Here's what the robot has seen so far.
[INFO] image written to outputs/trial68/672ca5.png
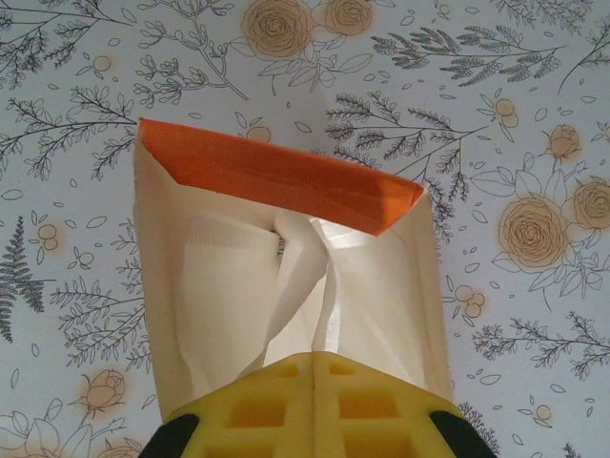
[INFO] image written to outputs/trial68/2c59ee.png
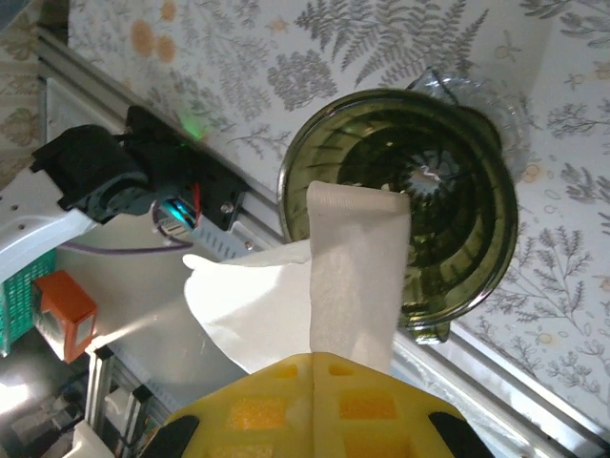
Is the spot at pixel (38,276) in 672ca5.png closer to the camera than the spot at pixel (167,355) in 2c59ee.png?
yes

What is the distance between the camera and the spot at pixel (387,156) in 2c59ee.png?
203 mm

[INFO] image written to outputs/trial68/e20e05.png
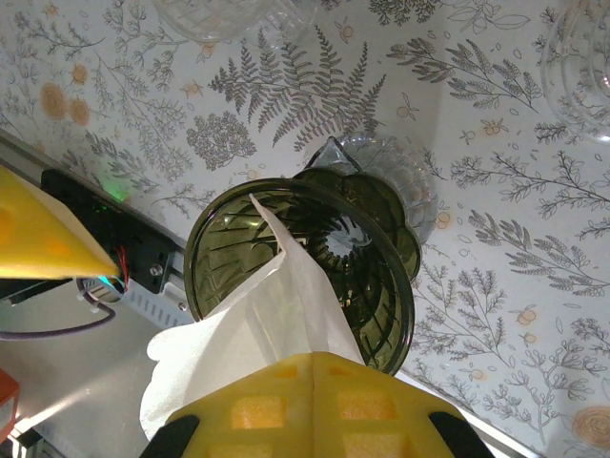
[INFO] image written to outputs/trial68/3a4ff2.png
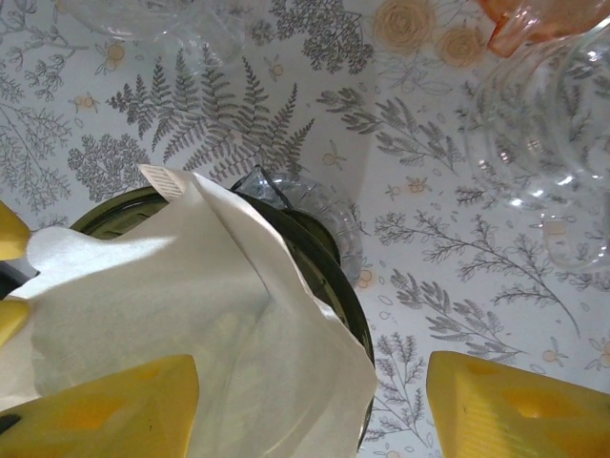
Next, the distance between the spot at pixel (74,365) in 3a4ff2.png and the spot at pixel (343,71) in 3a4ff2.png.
232 mm

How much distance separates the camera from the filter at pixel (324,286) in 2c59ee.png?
113 mm

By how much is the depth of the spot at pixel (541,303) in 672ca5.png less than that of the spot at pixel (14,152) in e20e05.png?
269 mm

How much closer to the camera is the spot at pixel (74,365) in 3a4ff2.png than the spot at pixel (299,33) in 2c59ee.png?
220 mm

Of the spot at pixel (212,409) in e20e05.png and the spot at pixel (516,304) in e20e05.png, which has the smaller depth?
the spot at pixel (212,409) in e20e05.png

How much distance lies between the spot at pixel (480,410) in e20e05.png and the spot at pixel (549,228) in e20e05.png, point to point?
173 mm

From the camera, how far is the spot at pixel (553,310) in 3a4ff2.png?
257 mm

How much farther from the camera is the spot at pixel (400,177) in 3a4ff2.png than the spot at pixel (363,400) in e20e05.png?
191 mm

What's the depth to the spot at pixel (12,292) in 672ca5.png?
182 mm

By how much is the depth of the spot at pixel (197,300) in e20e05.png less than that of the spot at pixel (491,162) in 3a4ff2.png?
74 mm

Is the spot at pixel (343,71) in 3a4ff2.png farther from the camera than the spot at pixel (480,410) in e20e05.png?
no

